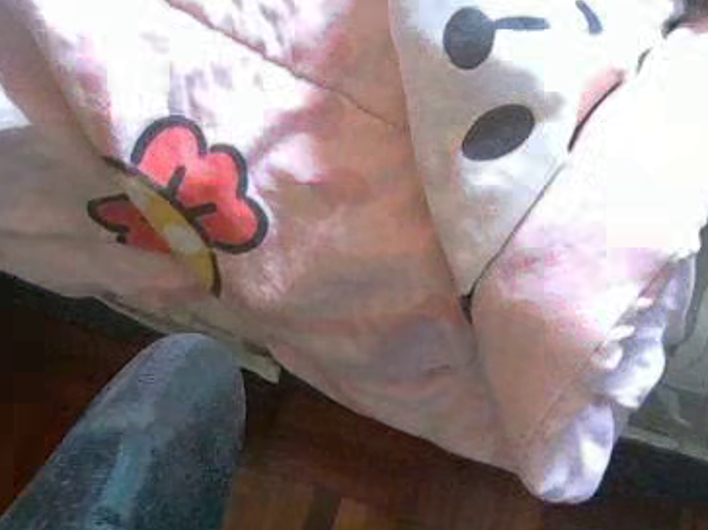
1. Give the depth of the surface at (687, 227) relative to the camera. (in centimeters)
23.5 centimeters
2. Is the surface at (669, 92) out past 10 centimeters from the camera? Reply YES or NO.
YES
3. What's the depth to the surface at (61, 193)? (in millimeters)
333 millimeters
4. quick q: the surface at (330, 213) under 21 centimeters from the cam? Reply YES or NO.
NO
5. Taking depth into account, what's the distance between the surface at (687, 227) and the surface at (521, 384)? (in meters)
0.072 meters
